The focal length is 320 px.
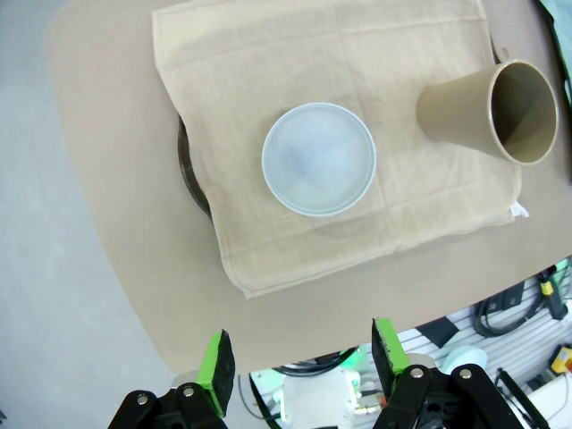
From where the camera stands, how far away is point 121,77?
0.31 m

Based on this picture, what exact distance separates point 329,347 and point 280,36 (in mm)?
418

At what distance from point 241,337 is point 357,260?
0.19m

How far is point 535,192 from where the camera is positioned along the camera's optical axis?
1.420 feet

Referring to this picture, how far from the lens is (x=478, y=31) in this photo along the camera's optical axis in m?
0.33

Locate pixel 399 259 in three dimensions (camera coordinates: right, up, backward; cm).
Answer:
(16.3, -5.3, -42.7)

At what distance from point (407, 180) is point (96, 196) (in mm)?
382

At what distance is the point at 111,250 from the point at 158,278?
0.07 m

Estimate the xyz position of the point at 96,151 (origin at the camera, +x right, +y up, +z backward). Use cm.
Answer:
(-21.7, 8.2, -33.2)

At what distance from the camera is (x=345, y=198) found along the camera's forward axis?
13.52 inches

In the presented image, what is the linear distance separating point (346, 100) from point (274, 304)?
27.0cm

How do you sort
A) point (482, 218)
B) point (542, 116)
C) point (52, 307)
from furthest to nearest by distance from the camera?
1. point (52, 307)
2. point (482, 218)
3. point (542, 116)

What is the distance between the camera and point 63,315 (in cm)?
103.3

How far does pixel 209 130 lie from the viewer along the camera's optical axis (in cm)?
34.2

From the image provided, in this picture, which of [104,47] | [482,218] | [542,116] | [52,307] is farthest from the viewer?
[52,307]

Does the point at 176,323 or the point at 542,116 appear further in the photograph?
the point at 176,323

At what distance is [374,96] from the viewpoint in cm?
34.8

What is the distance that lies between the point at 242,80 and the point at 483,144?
0.822 ft

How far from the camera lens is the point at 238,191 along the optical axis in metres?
0.37

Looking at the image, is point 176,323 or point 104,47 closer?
point 104,47

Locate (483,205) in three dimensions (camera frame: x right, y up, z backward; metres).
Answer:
(0.287, 0.023, -0.400)

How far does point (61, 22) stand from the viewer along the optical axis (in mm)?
280

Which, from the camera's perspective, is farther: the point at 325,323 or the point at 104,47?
the point at 325,323
